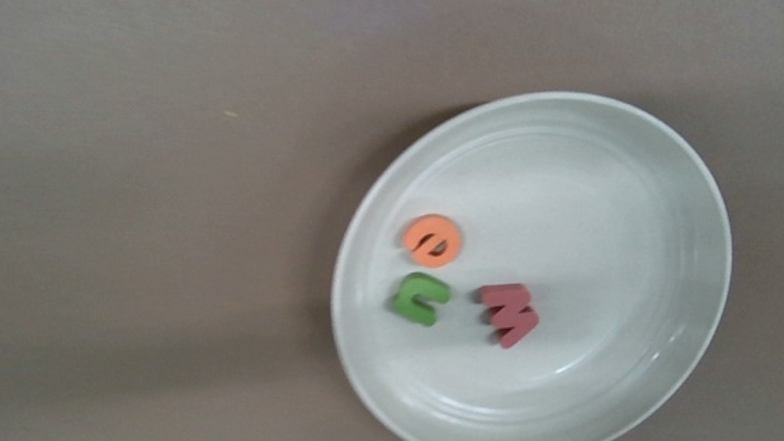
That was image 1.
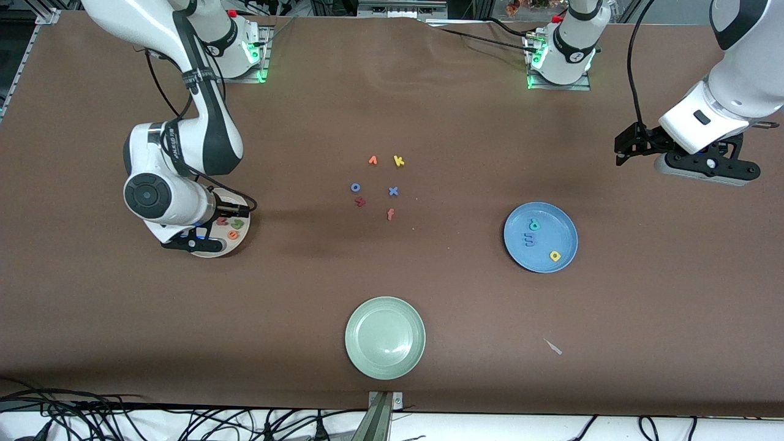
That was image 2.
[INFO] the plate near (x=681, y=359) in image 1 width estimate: 7.8 in
